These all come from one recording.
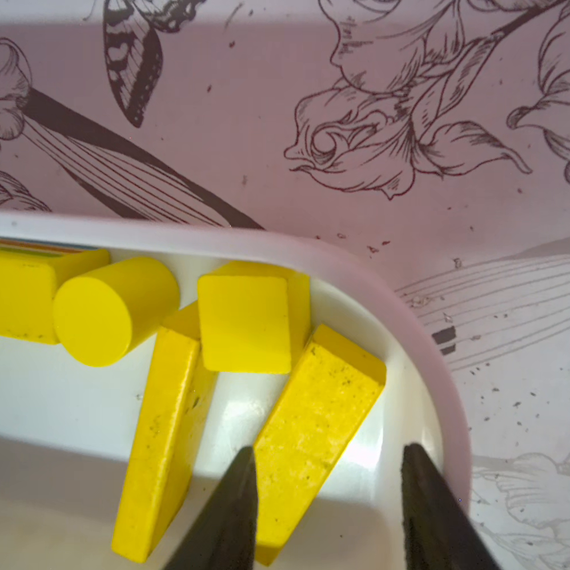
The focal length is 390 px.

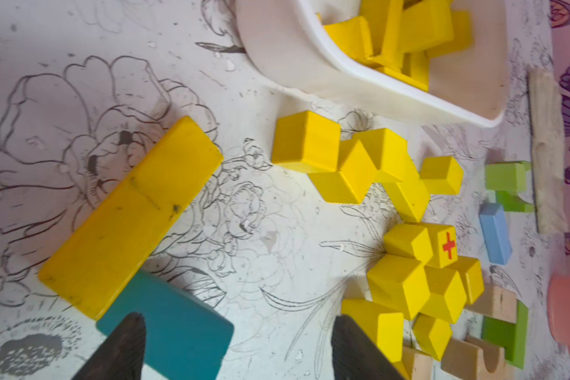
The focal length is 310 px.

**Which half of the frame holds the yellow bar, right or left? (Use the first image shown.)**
Left

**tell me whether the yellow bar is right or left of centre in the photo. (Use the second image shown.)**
Left

